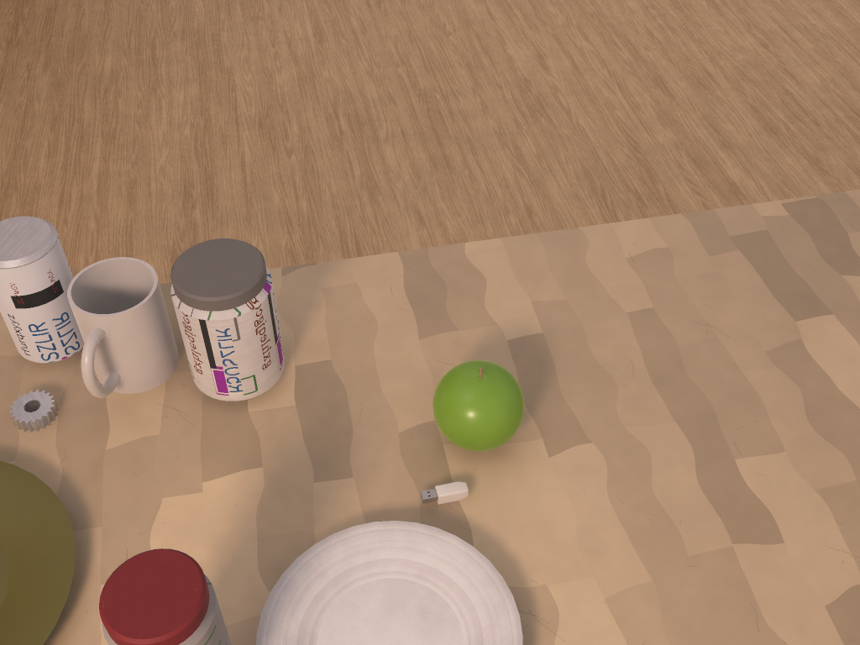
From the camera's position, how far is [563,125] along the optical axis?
2593 mm

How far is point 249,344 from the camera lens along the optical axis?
758mm

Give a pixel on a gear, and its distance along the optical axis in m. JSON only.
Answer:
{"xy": [37, 416], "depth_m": 0.776}

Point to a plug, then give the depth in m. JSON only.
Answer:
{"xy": [445, 493], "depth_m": 0.725}

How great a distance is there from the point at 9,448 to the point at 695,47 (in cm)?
262.6

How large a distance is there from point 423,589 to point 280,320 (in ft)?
1.022

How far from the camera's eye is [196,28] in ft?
9.779

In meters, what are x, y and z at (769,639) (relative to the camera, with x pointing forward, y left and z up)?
(0.653, -0.239, -0.223)

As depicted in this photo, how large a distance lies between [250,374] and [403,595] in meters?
0.230

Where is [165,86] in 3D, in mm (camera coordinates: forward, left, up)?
(2728, 778, 692)

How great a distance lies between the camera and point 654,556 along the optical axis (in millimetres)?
700

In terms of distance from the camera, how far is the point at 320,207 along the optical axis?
2326 mm

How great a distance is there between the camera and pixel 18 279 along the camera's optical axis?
759 millimetres

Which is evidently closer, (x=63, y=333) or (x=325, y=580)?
(x=325, y=580)

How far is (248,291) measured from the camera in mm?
727

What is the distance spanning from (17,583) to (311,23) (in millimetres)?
2607

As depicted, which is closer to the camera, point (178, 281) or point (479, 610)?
point (479, 610)

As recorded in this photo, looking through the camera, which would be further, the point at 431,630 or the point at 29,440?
the point at 29,440

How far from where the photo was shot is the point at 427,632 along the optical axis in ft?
2.137
